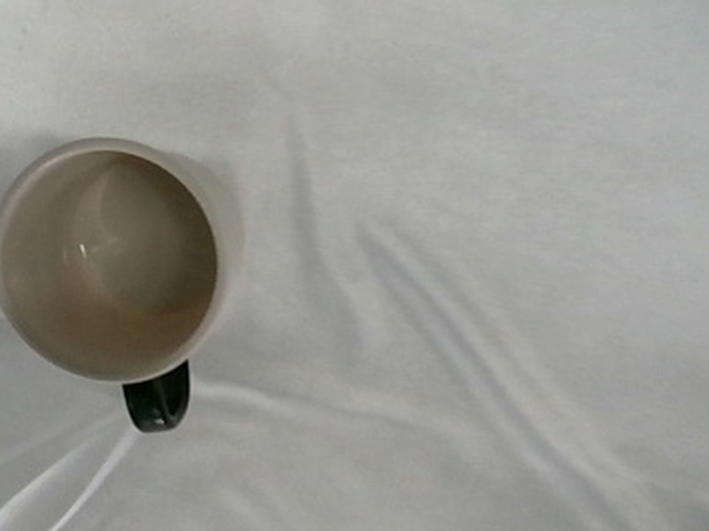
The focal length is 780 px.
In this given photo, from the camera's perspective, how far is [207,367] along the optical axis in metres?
0.393

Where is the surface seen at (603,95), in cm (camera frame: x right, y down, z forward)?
(11.9, -8.1, 38.1)

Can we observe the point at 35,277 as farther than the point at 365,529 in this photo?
No

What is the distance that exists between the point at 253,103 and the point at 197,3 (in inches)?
2.21

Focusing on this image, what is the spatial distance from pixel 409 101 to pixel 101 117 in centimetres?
15.3

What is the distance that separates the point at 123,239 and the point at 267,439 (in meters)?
0.126

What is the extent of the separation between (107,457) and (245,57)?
220 millimetres

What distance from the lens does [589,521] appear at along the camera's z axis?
397mm

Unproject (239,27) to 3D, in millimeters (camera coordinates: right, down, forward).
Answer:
(-57, -116, 379)

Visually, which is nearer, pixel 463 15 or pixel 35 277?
pixel 35 277

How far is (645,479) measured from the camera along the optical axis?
0.396 m

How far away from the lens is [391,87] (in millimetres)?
381

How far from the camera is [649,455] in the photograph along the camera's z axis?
0.395 metres

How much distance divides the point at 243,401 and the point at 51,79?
189 millimetres

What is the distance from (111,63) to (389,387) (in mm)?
213

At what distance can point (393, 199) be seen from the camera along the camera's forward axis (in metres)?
0.384

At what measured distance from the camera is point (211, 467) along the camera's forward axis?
1.314ft

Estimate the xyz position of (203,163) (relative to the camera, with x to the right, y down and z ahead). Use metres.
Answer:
(-0.075, -0.050, 0.382)

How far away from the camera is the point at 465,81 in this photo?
0.381 m

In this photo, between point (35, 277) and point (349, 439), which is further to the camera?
point (349, 439)

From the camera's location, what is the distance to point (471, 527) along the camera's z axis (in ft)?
1.307
